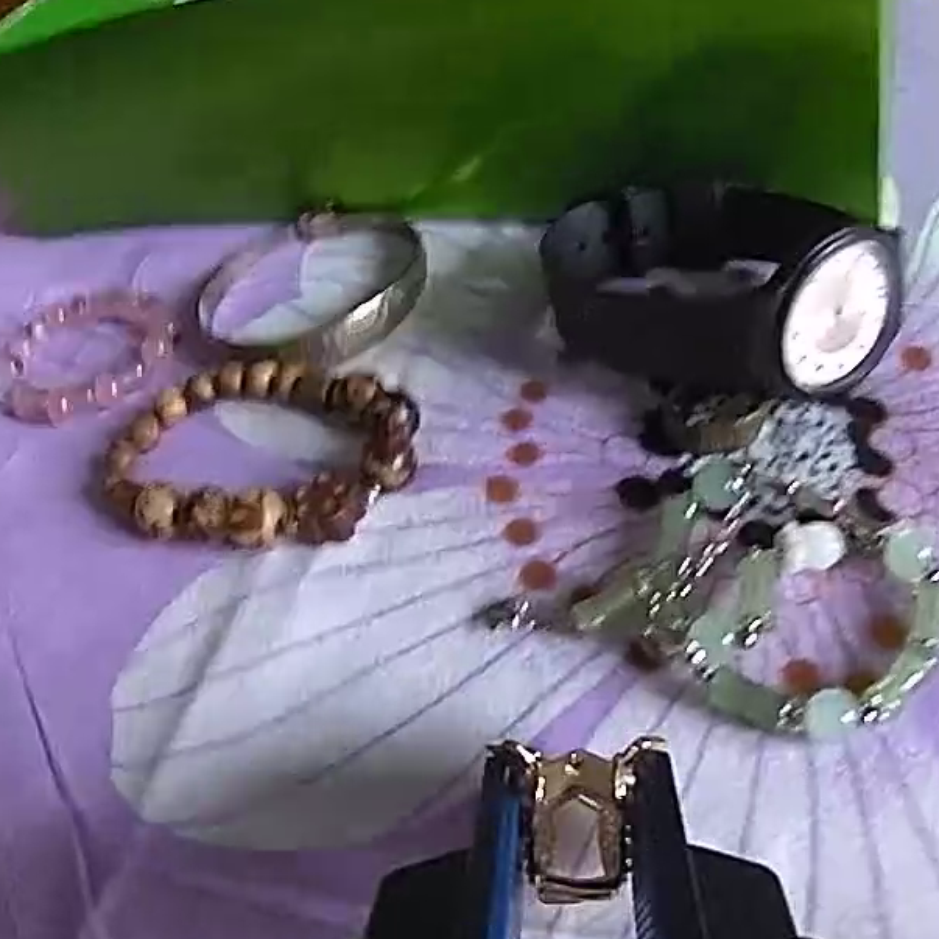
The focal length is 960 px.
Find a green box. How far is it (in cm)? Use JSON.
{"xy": [522, 11], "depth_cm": 17.8}
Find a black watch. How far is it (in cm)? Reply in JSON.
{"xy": [826, 291], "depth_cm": 15.8}
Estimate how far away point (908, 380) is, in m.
0.177
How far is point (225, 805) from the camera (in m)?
0.144
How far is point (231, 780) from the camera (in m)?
0.147
